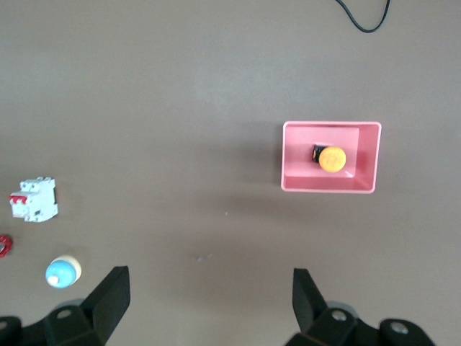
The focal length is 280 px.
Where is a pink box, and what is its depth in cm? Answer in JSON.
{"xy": [303, 176], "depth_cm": 50.6}
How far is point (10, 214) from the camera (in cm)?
58.4
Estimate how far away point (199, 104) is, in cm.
50.1
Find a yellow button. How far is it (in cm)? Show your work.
Pixel: (332, 158)
Opposite edges: (329, 172), (335, 146)
Size in the image = √((335 - 329)² + (172 - 146)²) = 27 px
True size ≈ 3.8 cm
Depth = focal length × true size / size in the image = 280 × 3.8 / 27 = 39.4 cm
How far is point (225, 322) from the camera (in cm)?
58.4
